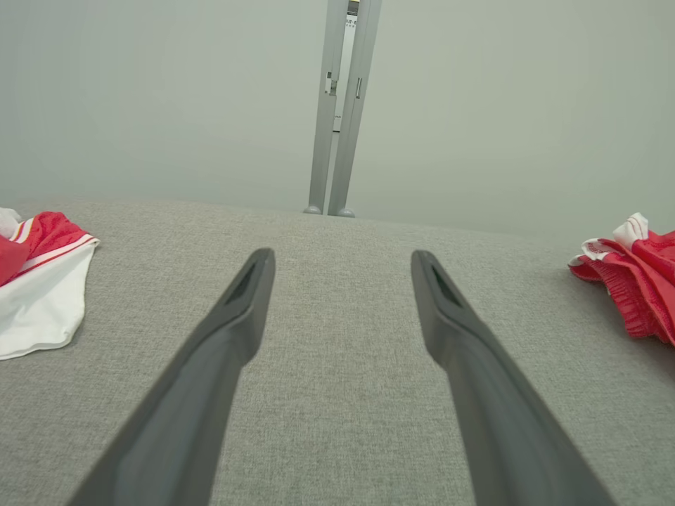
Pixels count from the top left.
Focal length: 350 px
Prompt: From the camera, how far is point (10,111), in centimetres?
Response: approx. 57.0 centimetres

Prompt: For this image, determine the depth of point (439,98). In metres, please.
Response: approx. 0.630 metres

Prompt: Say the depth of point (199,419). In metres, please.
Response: approx. 0.064 metres

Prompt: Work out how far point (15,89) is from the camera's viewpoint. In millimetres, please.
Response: approx. 552 millimetres

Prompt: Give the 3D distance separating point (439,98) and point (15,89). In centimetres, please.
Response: approx. 75.5 centimetres

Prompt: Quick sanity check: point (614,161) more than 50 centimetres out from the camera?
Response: yes

